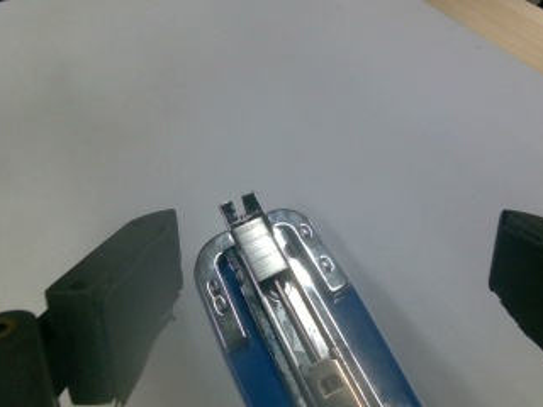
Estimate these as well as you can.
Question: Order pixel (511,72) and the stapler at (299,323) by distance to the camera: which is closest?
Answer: The stapler at (299,323).

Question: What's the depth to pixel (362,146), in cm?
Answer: 20.1cm.

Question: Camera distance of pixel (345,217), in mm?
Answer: 177mm.

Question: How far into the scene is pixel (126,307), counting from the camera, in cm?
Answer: 7.0cm.

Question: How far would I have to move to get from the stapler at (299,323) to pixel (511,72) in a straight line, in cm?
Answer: 21.1cm.

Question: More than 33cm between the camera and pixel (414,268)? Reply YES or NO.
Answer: NO.

